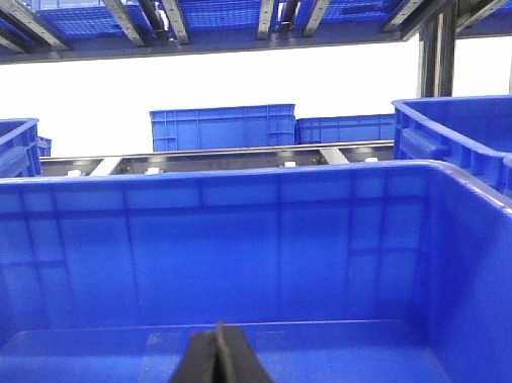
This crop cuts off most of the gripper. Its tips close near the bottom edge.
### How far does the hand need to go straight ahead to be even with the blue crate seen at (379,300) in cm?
33.4

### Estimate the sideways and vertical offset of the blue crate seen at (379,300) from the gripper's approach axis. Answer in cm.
right 16.2, down 16.3

